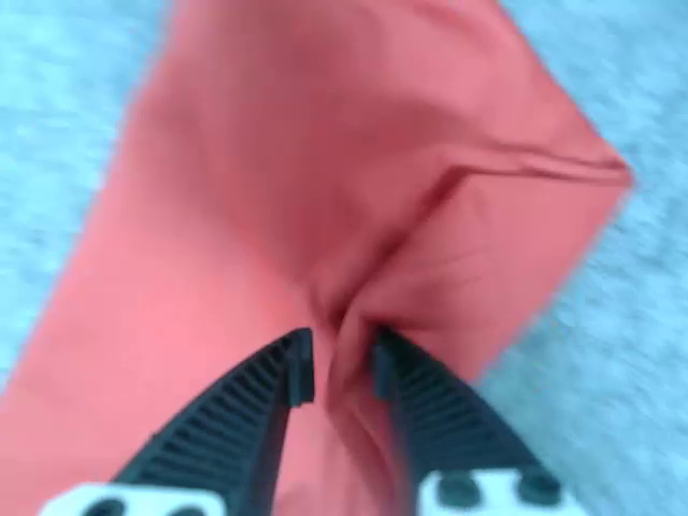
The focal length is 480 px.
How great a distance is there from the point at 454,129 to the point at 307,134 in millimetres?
42

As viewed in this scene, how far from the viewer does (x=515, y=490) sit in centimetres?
7.5

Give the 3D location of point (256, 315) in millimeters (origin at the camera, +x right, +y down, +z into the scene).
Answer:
(-30, 20, 168)

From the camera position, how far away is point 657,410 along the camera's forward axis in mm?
158

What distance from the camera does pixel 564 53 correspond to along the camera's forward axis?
5.59 inches

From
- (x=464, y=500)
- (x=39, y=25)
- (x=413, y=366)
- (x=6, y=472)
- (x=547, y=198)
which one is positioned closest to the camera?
(x=464, y=500)

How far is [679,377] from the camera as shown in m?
0.156

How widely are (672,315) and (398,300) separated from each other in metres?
0.087

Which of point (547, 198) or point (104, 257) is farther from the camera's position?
point (104, 257)

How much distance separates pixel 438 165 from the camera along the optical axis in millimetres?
139

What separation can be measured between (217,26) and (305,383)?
11.1 centimetres

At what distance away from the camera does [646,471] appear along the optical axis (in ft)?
0.532

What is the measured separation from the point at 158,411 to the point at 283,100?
4.73 inches

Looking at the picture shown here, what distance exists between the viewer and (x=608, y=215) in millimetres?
142

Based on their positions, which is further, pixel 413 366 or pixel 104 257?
pixel 104 257

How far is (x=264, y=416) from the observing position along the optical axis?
0.320ft

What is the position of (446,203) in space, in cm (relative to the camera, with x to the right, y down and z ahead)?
(3.0, -1.6, 14.0)

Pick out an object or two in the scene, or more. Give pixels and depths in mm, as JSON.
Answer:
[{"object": "red shirt", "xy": [321, 160], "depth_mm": 145}]
